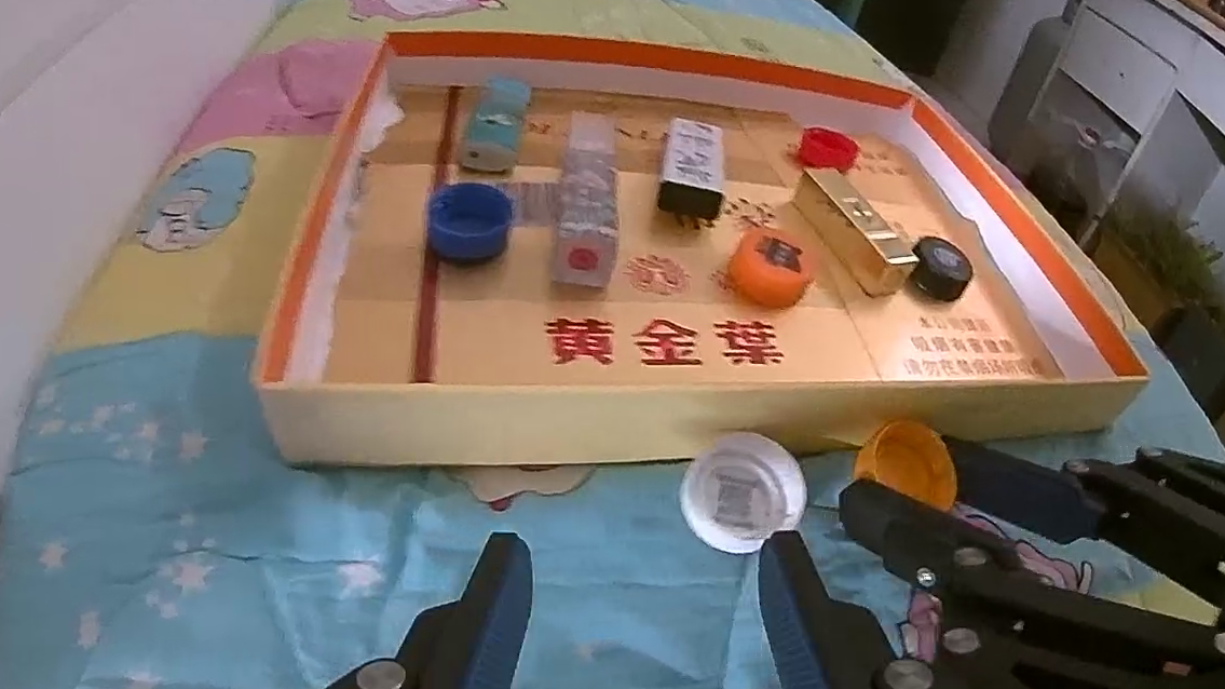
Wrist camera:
open gripper how much for the blue cap at <468, 215>?
A) 2.9 centimeters
B) 4.2 centimeters
A)
farther from camera: the blue cap at <468, 215> or the red cap at <821, 147>?
A) the blue cap
B) the red cap
B)
Could you tell me how far apart the white cap at <744, 492> and the red cap at <821, 147> really are?
A) 34.8 centimeters
B) 7.4 centimeters
C) 20.7 centimeters
D) 12.4 centimeters
C)
The blue cap at <468, 215> from the shallow orange-rimmed tray at <390, 356>, distance?
A) 11.2 centimeters
B) 6.0 centimeters
B)
